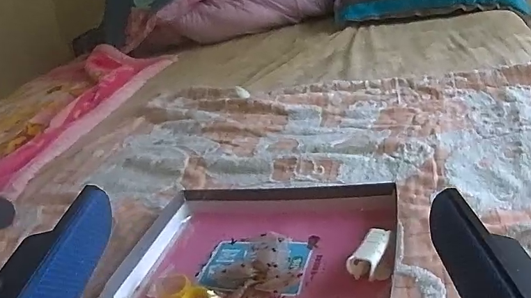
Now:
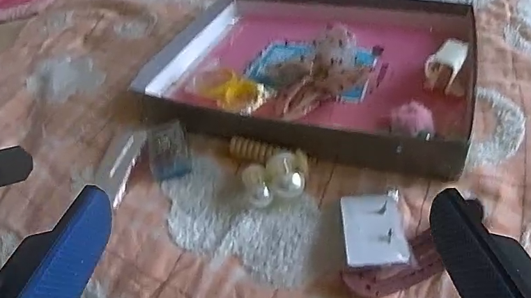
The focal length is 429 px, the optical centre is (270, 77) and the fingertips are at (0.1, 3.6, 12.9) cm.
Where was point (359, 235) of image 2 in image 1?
out of view
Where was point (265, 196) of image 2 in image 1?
out of view
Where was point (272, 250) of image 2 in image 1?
out of view
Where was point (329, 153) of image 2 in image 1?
out of view
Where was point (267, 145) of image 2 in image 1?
out of view
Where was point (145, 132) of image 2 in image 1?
out of view
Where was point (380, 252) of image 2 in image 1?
out of view
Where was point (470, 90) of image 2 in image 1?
[395, 271]
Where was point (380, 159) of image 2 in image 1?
out of view
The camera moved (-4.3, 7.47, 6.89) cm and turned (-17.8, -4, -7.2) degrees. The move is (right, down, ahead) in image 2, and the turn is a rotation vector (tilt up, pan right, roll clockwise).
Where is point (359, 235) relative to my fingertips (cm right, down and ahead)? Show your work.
Match in image 1: out of view, so can't triangulate
Depth ≈ 26.3 cm
Right of the camera ≈ 5.8 cm
Down from the camera ≈ 10.4 cm
Offset = (right, down, depth) − fingertips = (5.8, 10.4, 26.3) − (0.1, 3.6, 12.9) = (5.7, 6.8, 13.4) cm
Between the fingers? no
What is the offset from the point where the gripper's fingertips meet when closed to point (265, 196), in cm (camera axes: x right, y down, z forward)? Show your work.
Match in image 1: out of view, so can't triangulate
Depth ≈ 30.2 cm
Right of the camera ≈ -0.3 cm
Down from the camera ≈ 8.6 cm
Offset = (right, down, depth) − fingertips = (-0.3, 8.6, 30.2) − (0.1, 3.6, 12.9) = (-0.4, 5.0, 17.3) cm
Between the fingers? no
